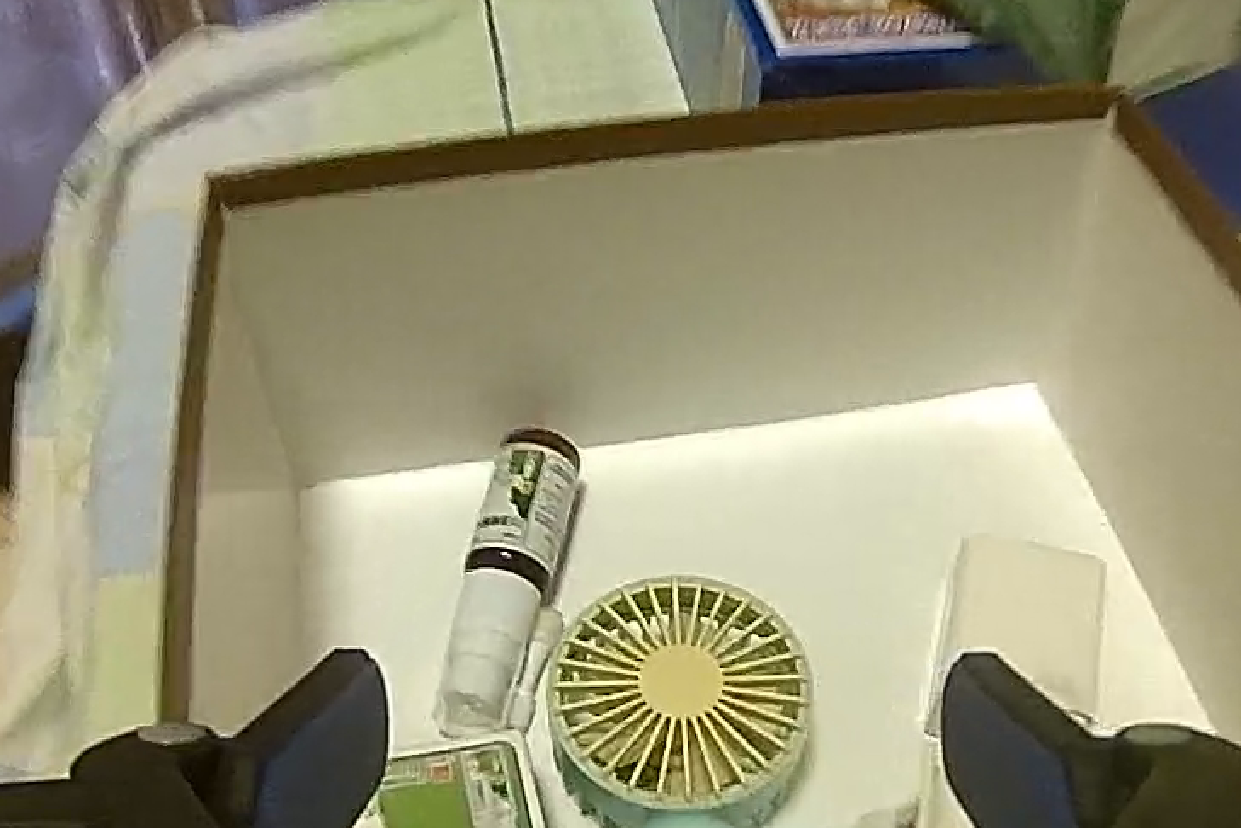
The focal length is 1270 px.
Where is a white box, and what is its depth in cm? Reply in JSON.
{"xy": [834, 339], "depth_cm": 37.2}
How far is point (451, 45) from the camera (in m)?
0.549
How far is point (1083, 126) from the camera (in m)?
0.334
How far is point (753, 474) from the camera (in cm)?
38.0
